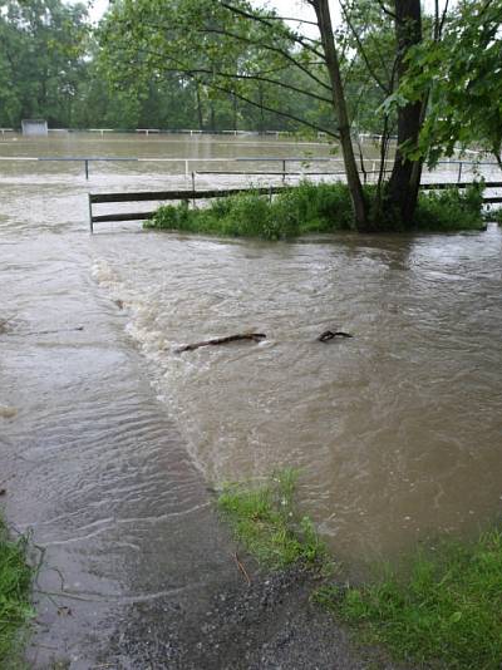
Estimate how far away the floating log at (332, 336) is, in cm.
625.8
